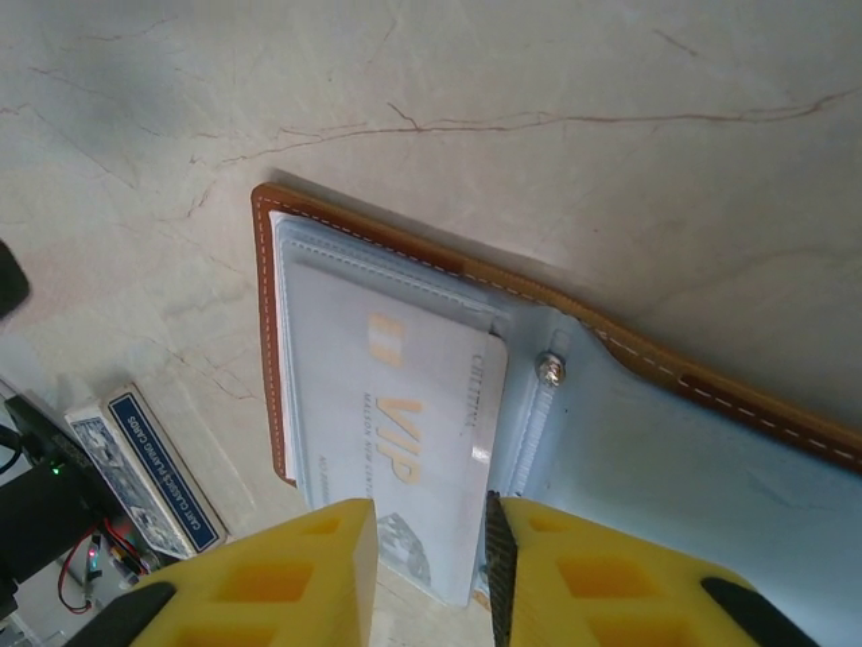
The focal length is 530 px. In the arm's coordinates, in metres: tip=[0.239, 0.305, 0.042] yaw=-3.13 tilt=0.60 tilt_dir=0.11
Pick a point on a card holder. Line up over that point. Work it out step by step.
Card holder: at (633, 445)
Going straight down, the gripper lands at: (490, 454)
Error right in the picture ≈ 0.025 m
Error up in the picture ≈ 0.012 m
Picture right, in the arm's axes = (cos(yaw), sin(yaw)) = (cos(-3.13), sin(-3.13)) = (-1.000, -0.012)
Picture up, in the arm's axes = (-sin(yaw), cos(yaw)) = (0.012, -1.000)
Move = error right × picture right + error up × picture up = 0.025 × (-1.000, -0.012) + 0.012 × (0.012, -1.000) = (-0.025, -0.012) m
Goal = tip + move = (0.239, 0.305) + (-0.025, -0.012) = (0.214, 0.293) m
Length of the move = √((-0.025)² + (-0.012)²) = 0.028 m
Lined up already (within 0.02 m)? 0.028 ≥ 0.02, so no
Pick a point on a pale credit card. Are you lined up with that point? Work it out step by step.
Pale credit card: at (392, 432)
Going straight down, the gripper lands at: (490, 454)
Error right in the picture ≈ -0.026 m
Error up in the picture ≈ -0.006 m, after correcting for the viewing angle (in raw pixels, the point is above the landing spot)
Picture right, in the arm's axes = (cos(yaw), sin(yaw)) = (cos(-3.13), sin(-3.13)) = (-1.000, -0.012)
Picture up, in the arm's axes = (-sin(yaw), cos(yaw)) = (0.012, -1.000)
Move = error right × picture right + error up × picture up = -0.026 × (-1.000, -0.012) + (-0.006) × (0.012, -1.000) = (0.026, 0.006) m
Goal = tip + move = (0.239, 0.305) + (0.026, 0.006) = (0.265, 0.311) m
Length of the move = √(0.026² + 0.006²) = 0.027 m
Lined up (within 0.02 m)? 0.027 ≥ 0.02, so no
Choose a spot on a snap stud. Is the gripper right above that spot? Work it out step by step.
Snap stud: at (550, 364)
Going straight down, the gripper lands at: (490, 454)
Error right in the picture ≈ 0.009 m
Error up in the picture ≈ 0.024 m
Picture right, in the arm's axes = (cos(yaw), sin(yaw)) = (cos(-3.13), sin(-3.13)) = (-1.000, -0.012)
Picture up, in the arm's axes = (-sin(yaw), cos(yaw)) = (0.012, -1.000)
Move = error right × picture right + error up × picture up = 0.009 × (-1.000, -0.012) + 0.024 × (0.012, -1.000) = (-0.009, -0.024) m
Goal = tip + move = (0.239, 0.305) + (-0.009, -0.024) = (0.230, 0.281) m
Length of the move = √((-0.009)² + (-0.024)²) = 0.026 m
Lined up (within 0.02 m)? 0.026 ≥ 0.02, so no
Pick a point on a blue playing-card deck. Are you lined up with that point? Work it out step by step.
Blue playing-card deck: at (142, 465)
Going straight down, the gripper lands at: (490, 454)
Error right in the picture ≈ -0.176 m
Error up in the picture ≈ -0.097 m
Picture right, in the arm's axes = (cos(yaw), sin(yaw)) = (cos(-3.13), sin(-3.13)) = (-1.000, -0.012)
Picture up, in the arm's axes = (-sin(yaw), cos(yaw)) = (0.012, -1.000)
Move = error right × picture right + error up × picture up = -0.176 × (-1.000, -0.012) + (-0.097) × (0.012, -1.000) = (0.175, 0.099) m
Goal = tip + move = (0.239, 0.305) + (0.175, 0.099) = (0.414, 0.404) m
Length of the move = √(0.175² + 0.099²) = 0.201 m
Lined up (within 0.02 m)? 0.201 ≥ 0.02, so no
